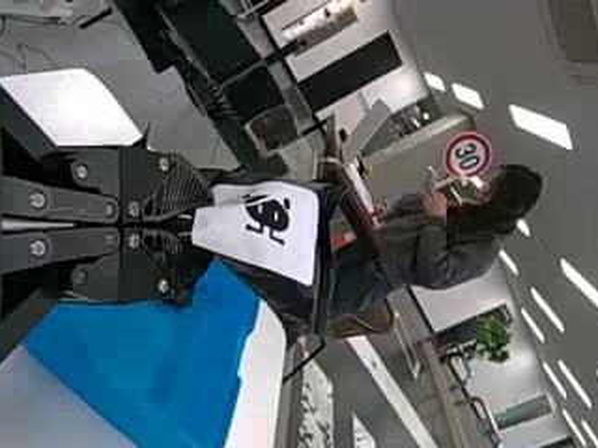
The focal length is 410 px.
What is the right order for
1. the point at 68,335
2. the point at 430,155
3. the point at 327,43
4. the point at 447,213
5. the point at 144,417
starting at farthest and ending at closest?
the point at 327,43, the point at 430,155, the point at 447,213, the point at 144,417, the point at 68,335

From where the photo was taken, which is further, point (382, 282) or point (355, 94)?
point (355, 94)

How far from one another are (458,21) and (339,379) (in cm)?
424.3

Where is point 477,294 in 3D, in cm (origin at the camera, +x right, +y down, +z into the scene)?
(340.8, 134.1, 743.6)

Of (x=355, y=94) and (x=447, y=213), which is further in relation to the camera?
(x=355, y=94)

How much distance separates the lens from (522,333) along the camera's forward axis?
7251 mm

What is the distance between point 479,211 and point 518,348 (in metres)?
7.258

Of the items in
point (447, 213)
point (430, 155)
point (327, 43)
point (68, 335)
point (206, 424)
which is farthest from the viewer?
point (327, 43)

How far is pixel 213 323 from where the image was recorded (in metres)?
0.596

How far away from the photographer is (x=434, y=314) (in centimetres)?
762.4

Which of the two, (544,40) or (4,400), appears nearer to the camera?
(4,400)

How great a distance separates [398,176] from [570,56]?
115.77 inches

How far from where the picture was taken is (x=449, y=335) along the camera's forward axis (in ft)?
24.943

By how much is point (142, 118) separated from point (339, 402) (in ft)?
7.709

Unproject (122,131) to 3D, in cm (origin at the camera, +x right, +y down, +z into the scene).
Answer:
(-27.7, -14.7, 67.0)

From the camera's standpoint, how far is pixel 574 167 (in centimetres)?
359.6

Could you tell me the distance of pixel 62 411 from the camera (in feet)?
1.225

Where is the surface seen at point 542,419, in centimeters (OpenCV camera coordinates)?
(459.9, 370.0, 719.0)

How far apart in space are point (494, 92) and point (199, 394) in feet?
16.766

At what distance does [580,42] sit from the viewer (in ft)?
8.805

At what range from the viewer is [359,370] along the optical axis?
3770 mm

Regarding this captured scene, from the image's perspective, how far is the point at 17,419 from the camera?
34.2cm

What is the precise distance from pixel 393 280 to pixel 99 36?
2.231 m
